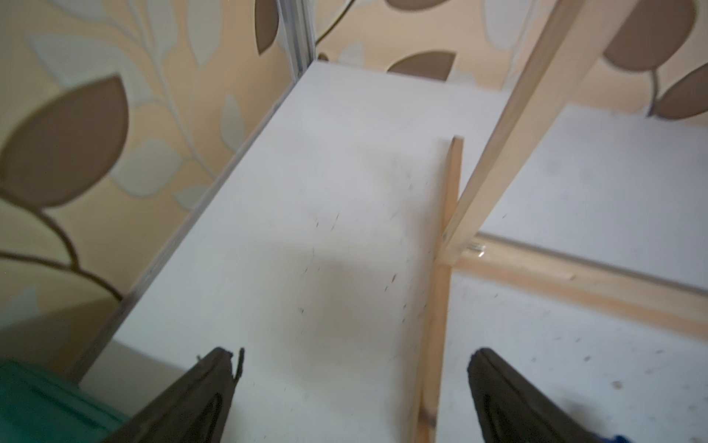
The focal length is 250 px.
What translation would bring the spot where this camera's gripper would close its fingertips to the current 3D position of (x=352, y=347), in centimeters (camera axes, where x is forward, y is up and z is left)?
(9.4, -4.0, 0.1)

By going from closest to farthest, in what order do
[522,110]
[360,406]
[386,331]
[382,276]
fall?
[522,110], [360,406], [386,331], [382,276]

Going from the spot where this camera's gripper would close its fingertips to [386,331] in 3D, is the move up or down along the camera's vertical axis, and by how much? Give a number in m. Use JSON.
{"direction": "down", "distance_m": 0.031}

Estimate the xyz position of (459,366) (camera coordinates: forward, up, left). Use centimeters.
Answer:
(18.1, -10.0, -7.8)

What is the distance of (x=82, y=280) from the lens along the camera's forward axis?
0.686ft

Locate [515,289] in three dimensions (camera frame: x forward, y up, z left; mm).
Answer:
(207, -54, -136)

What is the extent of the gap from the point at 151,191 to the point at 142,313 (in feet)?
0.364

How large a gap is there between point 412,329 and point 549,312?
0.366 ft

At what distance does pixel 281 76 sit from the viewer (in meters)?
0.391

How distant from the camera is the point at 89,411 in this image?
132 millimetres

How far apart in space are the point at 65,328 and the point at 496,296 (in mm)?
357

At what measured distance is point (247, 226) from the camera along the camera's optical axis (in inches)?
9.85

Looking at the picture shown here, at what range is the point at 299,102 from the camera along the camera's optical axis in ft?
1.171

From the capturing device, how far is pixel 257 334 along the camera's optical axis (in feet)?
0.643

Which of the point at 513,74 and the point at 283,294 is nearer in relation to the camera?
the point at 283,294

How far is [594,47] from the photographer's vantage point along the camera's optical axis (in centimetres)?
8.8

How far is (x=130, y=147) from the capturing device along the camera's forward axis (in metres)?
0.221

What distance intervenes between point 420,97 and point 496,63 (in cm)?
11.8

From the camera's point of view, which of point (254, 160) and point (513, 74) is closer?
point (254, 160)

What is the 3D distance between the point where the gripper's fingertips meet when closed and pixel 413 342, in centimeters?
11.1

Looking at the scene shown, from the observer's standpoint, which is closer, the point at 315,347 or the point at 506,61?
the point at 315,347

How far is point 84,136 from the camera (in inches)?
7.44

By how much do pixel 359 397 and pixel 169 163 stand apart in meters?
0.274

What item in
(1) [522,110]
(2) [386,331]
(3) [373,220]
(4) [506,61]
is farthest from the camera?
(4) [506,61]

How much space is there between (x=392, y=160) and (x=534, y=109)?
7.16 inches

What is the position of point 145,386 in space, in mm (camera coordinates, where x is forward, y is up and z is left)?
(179, -113, 152)

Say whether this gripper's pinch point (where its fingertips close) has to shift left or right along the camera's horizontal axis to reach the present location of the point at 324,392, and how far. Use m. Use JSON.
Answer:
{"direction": "left", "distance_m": 0.021}
